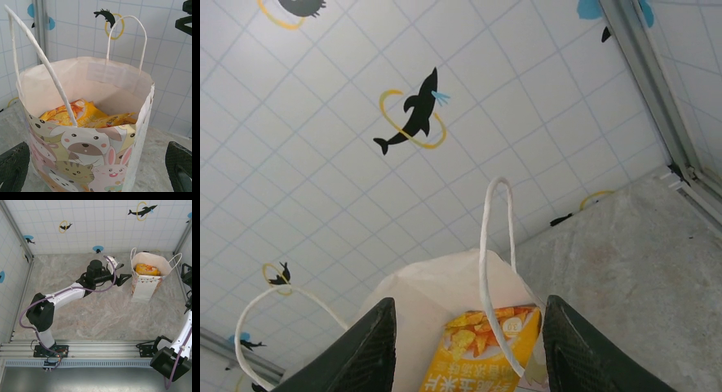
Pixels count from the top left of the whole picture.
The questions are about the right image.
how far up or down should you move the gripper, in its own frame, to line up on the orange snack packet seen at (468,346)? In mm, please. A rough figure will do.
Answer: Down 205 millimetres.
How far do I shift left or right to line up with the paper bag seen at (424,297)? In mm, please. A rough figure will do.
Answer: Left 50 millimetres.
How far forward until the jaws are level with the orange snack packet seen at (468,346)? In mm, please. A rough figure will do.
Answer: 153 millimetres.
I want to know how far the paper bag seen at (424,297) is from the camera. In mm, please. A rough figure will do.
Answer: 367 millimetres.
